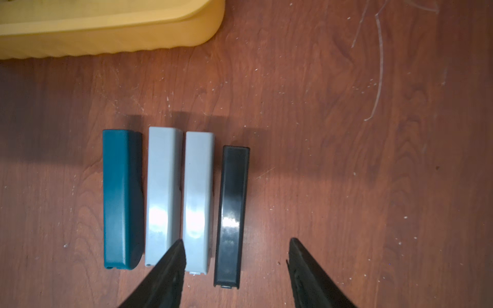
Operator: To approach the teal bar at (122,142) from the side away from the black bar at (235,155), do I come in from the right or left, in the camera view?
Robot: left
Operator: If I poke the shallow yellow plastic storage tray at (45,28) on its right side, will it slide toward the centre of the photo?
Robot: no
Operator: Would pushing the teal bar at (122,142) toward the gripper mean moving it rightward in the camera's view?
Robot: yes
